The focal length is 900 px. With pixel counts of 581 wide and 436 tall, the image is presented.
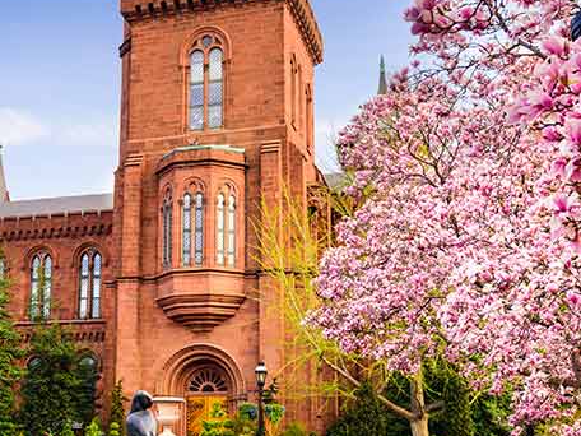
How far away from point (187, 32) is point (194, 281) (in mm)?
9977

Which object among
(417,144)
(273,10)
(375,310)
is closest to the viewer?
(375,310)

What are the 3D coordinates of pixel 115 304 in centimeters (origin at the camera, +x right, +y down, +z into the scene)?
(-647, 319, 3290)

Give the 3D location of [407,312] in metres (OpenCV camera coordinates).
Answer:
(1.63, 1.35, 13.19)

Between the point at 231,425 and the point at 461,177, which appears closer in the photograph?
the point at 461,177

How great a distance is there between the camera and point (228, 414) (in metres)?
30.2

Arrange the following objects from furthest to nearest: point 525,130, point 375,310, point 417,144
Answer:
point 417,144, point 375,310, point 525,130

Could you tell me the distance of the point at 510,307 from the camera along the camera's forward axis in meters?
9.39

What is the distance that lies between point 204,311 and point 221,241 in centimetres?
252

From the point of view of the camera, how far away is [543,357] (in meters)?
10.6

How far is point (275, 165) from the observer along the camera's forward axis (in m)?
32.1

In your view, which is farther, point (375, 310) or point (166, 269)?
point (166, 269)

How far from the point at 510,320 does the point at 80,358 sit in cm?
2914

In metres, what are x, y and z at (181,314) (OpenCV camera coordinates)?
(-3.76, 3.33, 31.01)

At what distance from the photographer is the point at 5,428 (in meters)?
33.6

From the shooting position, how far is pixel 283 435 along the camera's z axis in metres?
29.4

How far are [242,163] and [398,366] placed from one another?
1869cm

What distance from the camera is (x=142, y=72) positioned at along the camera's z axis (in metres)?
34.4

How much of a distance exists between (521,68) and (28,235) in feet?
103

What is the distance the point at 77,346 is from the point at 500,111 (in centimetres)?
2889

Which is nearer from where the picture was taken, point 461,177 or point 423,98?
point 461,177

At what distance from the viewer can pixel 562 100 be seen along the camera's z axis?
2.92m

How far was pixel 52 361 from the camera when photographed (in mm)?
34681
